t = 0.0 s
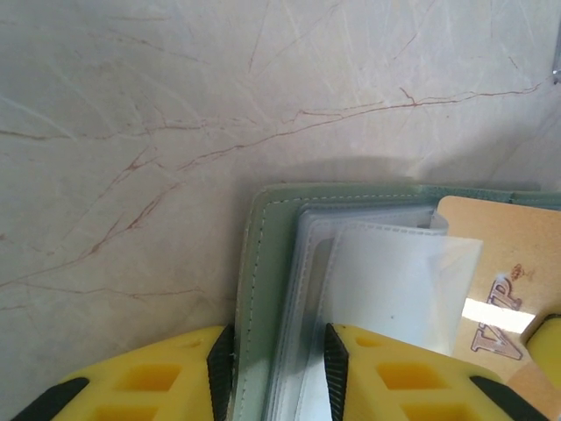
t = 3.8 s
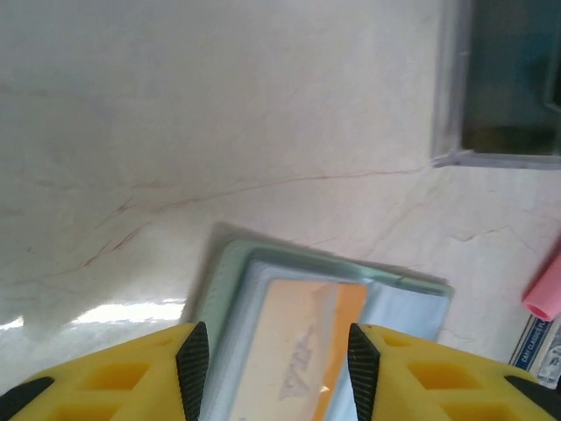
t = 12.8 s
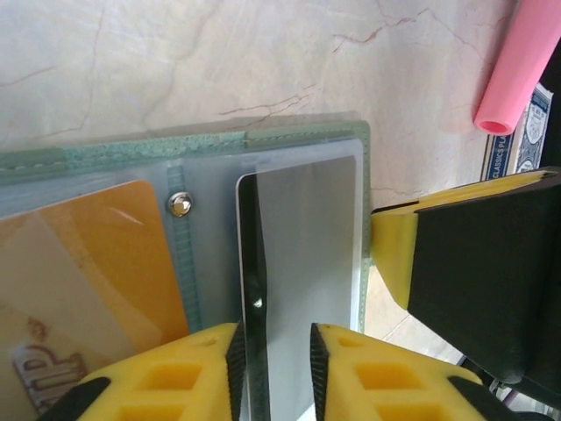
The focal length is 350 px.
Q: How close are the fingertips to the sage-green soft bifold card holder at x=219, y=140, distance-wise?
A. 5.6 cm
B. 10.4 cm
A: A
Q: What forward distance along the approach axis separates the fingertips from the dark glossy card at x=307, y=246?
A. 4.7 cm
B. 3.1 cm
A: B
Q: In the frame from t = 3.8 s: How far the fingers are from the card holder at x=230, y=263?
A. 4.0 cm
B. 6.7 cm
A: A
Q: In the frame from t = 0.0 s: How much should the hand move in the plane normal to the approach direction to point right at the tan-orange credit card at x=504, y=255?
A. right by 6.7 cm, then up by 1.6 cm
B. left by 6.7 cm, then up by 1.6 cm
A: A
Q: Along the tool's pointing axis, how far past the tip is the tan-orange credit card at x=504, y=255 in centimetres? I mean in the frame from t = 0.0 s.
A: 1.7 cm
